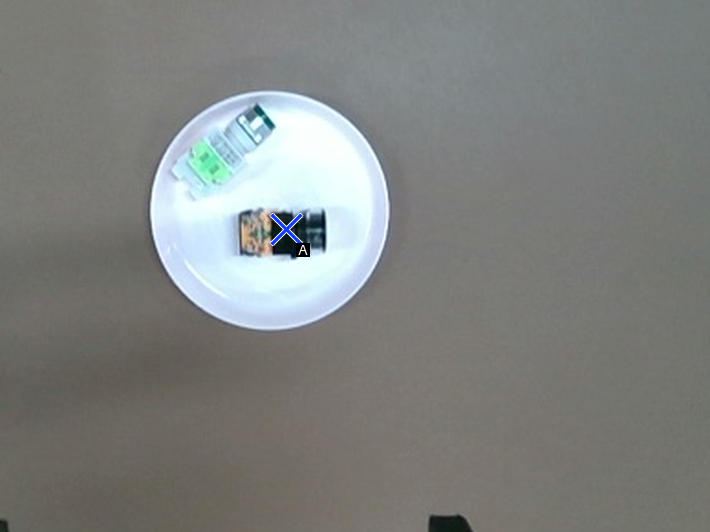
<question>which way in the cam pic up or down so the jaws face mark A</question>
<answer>Up</answer>
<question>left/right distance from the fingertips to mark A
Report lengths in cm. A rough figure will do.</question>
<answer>Right: 3cm</answer>
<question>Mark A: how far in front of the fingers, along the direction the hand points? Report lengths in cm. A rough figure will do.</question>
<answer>About 38cm</answer>
